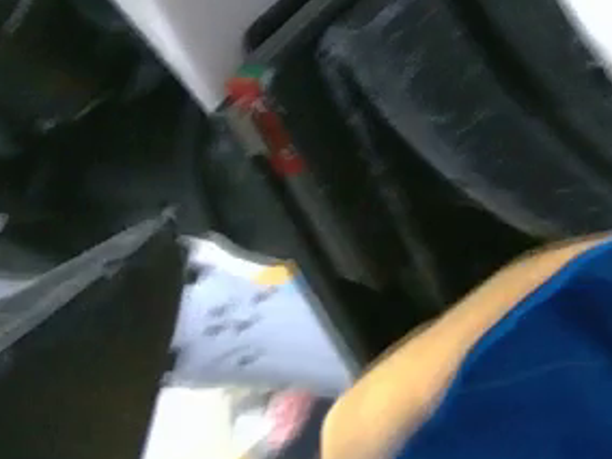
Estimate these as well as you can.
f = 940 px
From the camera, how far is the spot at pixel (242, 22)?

16.6cm, roughly.

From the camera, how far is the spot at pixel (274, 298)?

52.6cm, roughly.

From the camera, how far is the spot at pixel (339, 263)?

17.8cm, roughly.

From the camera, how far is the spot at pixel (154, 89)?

21.9cm, roughly.

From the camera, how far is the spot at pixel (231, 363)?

51.7cm, roughly.

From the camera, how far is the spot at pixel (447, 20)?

15.7cm, roughly.

